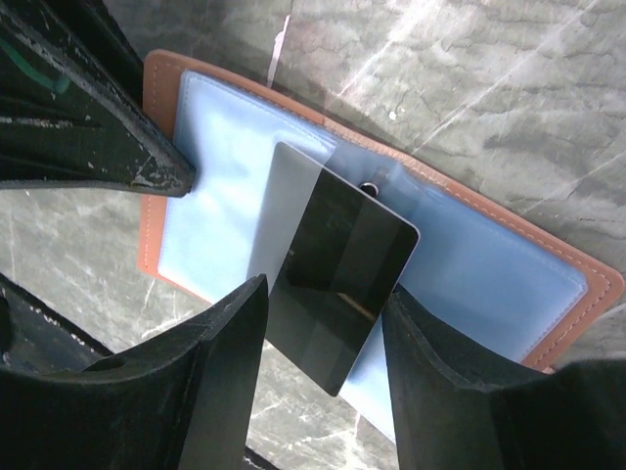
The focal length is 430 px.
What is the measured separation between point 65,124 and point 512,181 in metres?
0.130

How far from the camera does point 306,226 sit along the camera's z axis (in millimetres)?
141

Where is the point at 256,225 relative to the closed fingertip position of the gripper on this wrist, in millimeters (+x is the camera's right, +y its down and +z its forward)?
(-24, -21, 6)

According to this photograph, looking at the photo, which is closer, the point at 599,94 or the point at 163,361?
the point at 163,361

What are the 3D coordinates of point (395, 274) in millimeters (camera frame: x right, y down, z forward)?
(25, 12, 129)

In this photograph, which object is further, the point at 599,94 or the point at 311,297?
the point at 311,297

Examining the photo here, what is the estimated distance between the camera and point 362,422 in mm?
193

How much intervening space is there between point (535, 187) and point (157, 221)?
142 mm

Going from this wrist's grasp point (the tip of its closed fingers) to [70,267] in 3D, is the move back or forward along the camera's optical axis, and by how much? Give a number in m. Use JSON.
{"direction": "forward", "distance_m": 0.100}

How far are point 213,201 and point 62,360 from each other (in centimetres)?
22.0

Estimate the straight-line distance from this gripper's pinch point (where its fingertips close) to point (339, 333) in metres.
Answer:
0.018

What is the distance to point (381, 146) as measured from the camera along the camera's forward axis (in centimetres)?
13.1

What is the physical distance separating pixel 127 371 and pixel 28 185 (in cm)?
9.1

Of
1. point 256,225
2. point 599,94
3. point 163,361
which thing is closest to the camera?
point 163,361

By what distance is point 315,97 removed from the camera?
138mm

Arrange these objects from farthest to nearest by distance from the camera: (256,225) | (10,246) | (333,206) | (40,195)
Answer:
(10,246), (40,195), (256,225), (333,206)

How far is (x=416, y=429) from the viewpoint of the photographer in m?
0.079

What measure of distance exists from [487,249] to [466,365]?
0.203 ft

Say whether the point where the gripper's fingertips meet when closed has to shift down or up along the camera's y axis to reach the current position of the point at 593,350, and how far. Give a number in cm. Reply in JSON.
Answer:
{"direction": "down", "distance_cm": 1.9}

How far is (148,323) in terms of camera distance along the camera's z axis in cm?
23.8

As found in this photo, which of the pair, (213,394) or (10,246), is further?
(10,246)

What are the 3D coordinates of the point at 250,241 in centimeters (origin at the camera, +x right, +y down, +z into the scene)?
(-2.3, 0.2, 16.0)

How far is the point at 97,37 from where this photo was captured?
0.418 ft

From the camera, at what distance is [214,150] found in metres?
0.147

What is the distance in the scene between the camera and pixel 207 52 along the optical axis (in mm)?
149

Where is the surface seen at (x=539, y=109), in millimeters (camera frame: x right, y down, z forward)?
(61, -34, 110)

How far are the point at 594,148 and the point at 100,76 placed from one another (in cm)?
13.4
